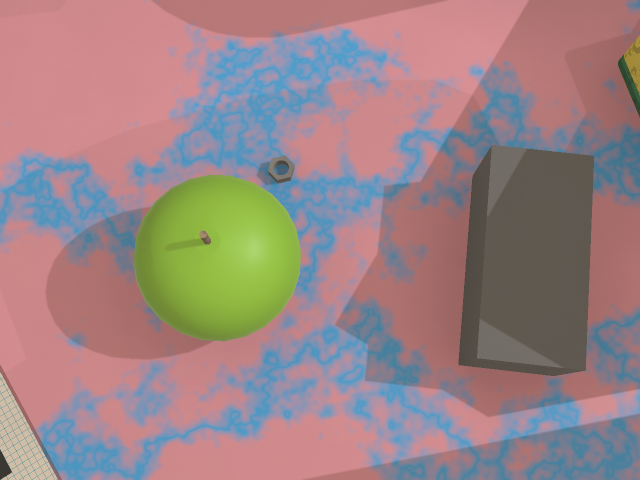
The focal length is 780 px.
nearer the camera? the block @ 528,262 or the nut @ 278,162
The block
Could you figure out which of the spot at pixel 544,213 and the spot at pixel 602,162 is farther away?
The spot at pixel 602,162
The spot at pixel 204,345: more than 20 in from the lens or not?
No
Say the depth of the spot at pixel 362,401. [inches]
12.0 in
Is it more than 5 in from the camera to the spot at pixel 570,186?
Yes
